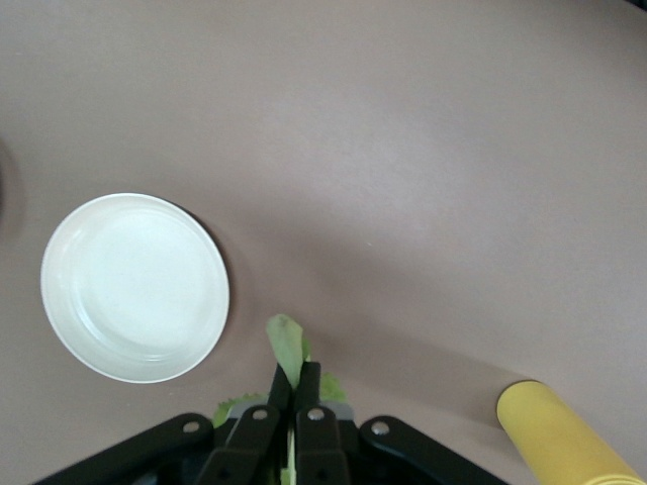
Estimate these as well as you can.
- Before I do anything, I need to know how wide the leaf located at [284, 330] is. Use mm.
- Around 13 mm across.
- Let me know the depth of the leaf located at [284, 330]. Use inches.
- Somewhere near 6.7 in.
